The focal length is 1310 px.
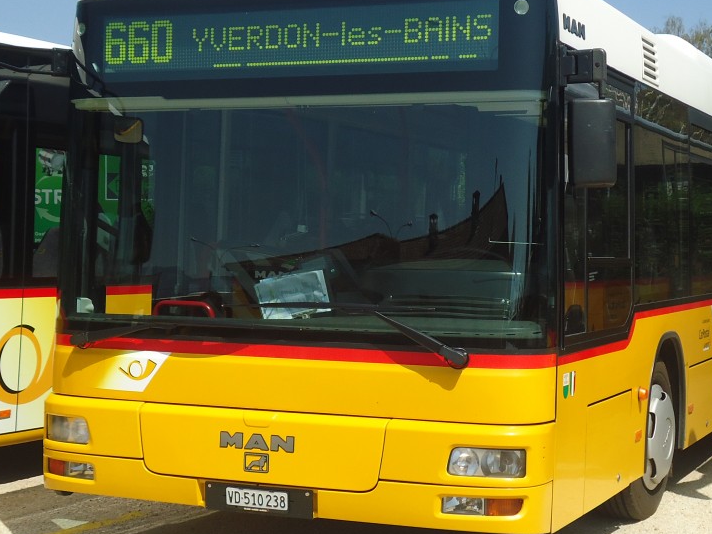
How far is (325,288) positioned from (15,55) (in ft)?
13.6

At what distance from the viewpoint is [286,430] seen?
6.07 metres

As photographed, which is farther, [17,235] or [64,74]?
[17,235]

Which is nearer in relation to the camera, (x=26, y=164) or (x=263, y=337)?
(x=263, y=337)

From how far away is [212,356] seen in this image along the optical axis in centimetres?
623

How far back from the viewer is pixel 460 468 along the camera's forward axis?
229 inches

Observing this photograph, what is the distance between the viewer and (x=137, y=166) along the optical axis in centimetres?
652

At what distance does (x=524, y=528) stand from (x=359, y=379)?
3.23 feet

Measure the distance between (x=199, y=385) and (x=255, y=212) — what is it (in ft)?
2.84

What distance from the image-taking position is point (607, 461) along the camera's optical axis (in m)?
6.84

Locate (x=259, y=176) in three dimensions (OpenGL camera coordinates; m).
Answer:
(-0.46, 0.43, -6.24)

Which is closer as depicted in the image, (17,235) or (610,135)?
(610,135)

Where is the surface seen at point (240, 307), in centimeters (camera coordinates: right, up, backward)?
(-55, -19, -623)

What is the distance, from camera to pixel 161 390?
249 inches

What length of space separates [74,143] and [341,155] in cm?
150

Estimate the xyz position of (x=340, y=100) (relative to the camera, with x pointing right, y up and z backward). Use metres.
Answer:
(-0.07, 0.78, -6.14)

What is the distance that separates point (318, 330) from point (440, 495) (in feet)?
3.06

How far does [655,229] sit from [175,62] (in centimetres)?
317

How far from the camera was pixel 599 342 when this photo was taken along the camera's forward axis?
6.64m

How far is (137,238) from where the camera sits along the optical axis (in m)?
6.49

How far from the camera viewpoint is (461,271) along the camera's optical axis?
5890 mm
